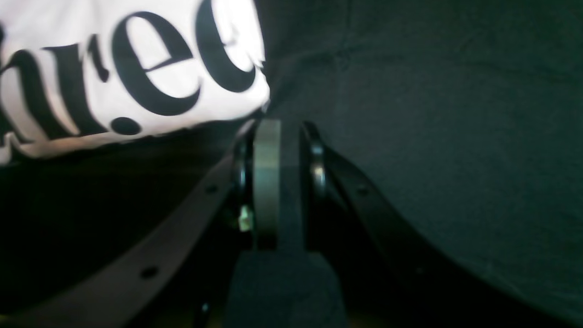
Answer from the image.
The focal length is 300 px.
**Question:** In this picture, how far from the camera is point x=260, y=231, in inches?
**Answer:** Maybe 3.8 inches.

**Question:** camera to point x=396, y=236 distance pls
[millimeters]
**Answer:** Estimated at 68 millimeters.

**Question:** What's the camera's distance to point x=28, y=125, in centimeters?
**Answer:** Roughly 19.7 centimeters.

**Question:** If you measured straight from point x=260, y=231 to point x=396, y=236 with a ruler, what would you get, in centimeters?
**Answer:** Close to 4.5 centimeters.

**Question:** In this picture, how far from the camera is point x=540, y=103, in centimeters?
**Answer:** The depth is 22.8 centimeters.

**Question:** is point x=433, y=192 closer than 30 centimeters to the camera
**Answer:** Yes

